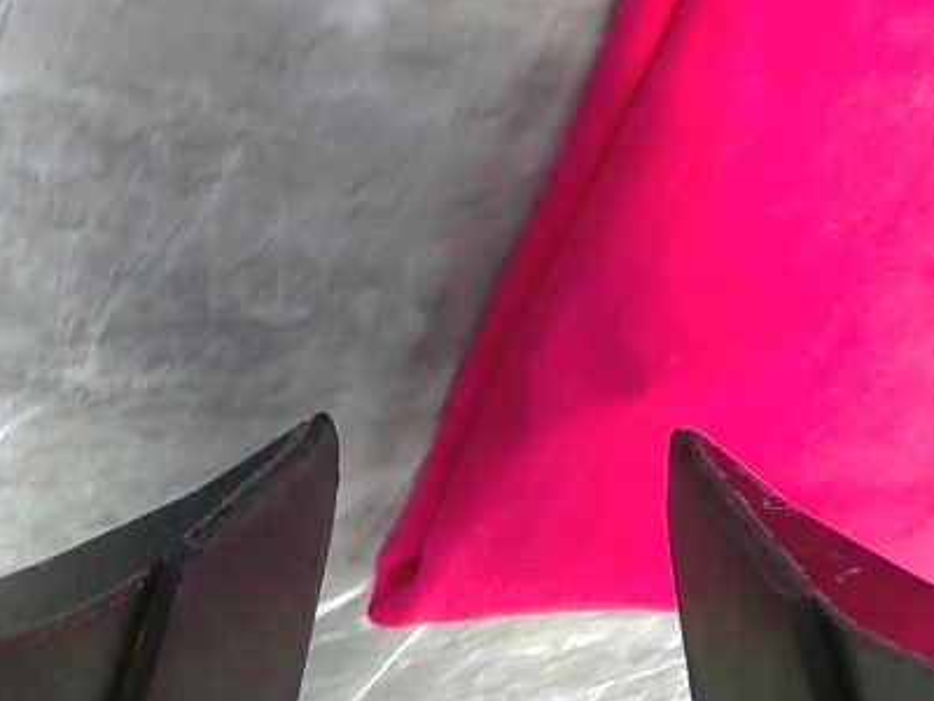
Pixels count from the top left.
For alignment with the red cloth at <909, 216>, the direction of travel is right.
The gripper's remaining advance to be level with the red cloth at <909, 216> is 0.050 meters.
